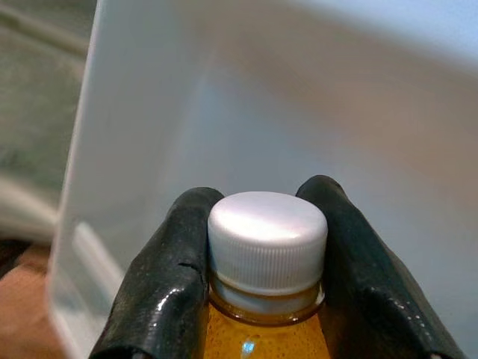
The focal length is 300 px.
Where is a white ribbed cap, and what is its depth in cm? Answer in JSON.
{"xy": [267, 235], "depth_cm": 6.3}
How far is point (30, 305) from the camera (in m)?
0.38
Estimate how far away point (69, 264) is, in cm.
24.7
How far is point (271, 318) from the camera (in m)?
0.07
